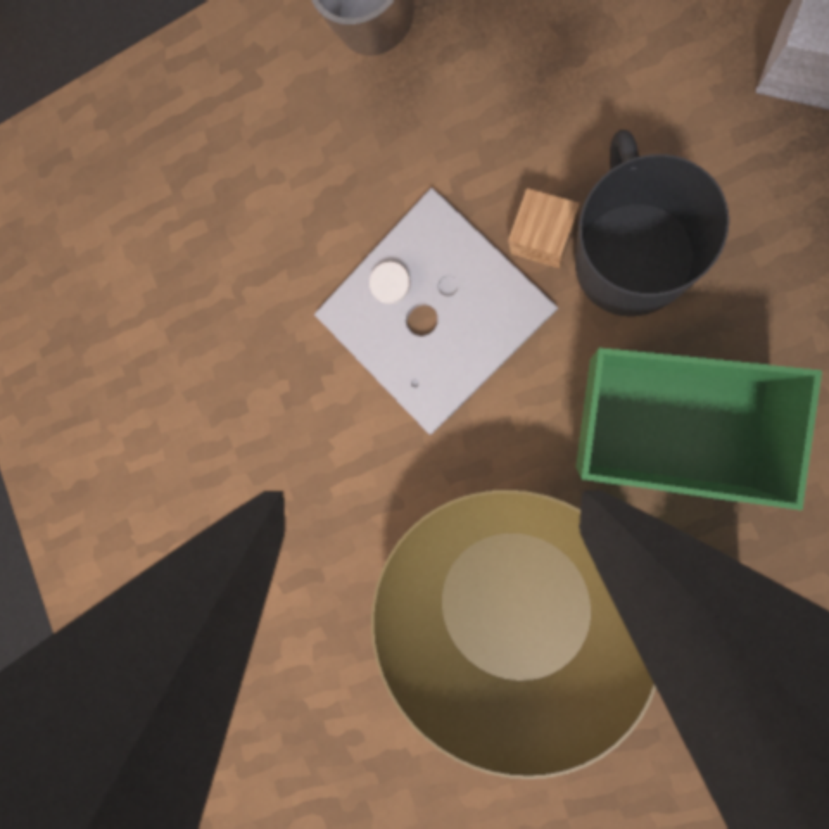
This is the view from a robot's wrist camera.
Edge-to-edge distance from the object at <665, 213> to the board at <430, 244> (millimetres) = 21
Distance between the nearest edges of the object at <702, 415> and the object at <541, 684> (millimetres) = 18
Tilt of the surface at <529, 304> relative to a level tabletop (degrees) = 0
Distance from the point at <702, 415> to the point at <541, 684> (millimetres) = 216
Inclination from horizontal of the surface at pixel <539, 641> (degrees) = 0
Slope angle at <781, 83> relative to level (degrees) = 90
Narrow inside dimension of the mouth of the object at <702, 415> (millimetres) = 70
